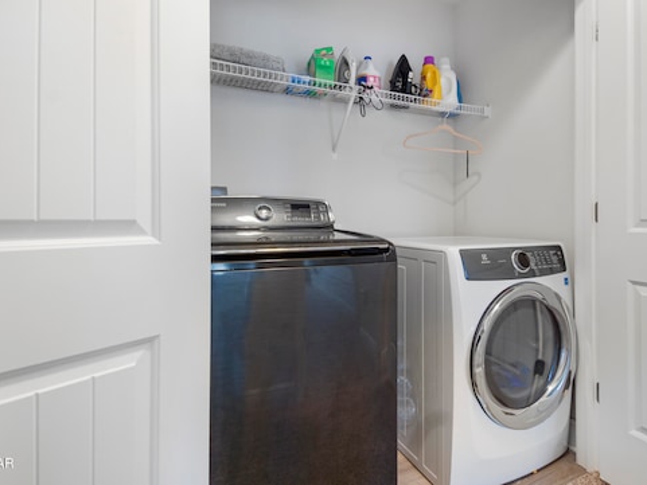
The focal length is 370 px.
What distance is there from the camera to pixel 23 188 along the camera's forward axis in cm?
64

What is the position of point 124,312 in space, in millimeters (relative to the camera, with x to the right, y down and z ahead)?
(-365, 130, 737)

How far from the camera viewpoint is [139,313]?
76 centimetres

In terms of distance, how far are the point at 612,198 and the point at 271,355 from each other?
4.79 ft

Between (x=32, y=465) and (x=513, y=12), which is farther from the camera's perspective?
(x=513, y=12)

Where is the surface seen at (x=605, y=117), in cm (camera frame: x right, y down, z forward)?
(117, -52, 142)

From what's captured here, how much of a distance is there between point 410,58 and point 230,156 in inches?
51.5

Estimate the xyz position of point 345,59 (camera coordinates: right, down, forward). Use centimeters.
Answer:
(12, -93, 188)

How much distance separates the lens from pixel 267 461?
108 cm

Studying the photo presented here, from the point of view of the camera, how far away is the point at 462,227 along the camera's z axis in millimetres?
2386

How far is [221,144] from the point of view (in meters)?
1.90

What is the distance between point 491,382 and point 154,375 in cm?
124

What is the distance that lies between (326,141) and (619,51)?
4.57 ft

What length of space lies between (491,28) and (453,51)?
0.33 metres

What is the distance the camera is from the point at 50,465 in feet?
2.23

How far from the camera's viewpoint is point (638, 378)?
133 centimetres

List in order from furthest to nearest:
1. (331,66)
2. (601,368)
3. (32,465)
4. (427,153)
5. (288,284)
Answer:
(427,153), (331,66), (601,368), (288,284), (32,465)

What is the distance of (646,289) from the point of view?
1299 millimetres

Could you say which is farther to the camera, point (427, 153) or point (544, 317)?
point (427, 153)

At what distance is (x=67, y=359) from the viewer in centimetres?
69

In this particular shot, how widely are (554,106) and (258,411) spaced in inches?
74.1

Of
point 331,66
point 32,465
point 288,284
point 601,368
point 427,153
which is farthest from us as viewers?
point 427,153

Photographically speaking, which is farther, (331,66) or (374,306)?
(331,66)
